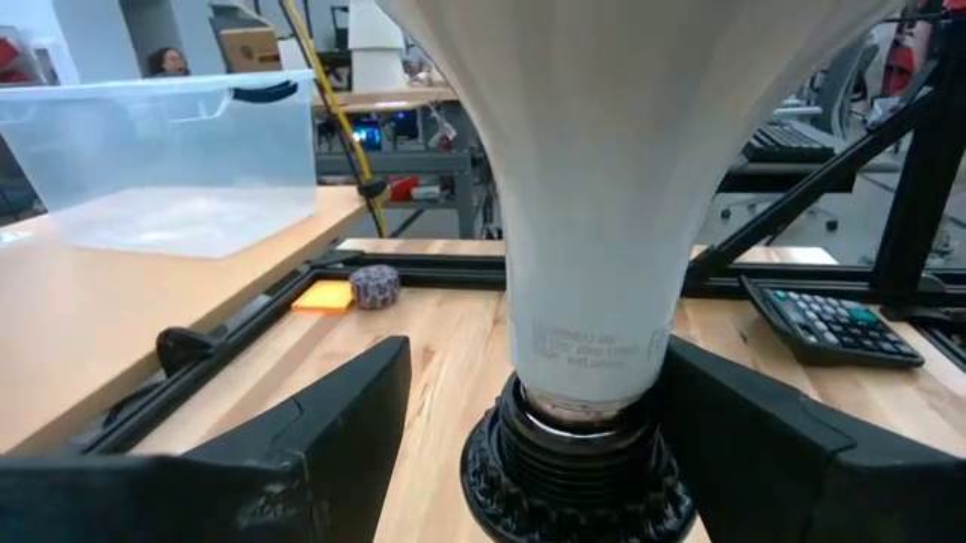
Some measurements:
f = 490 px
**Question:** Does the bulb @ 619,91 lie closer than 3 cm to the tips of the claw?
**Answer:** No

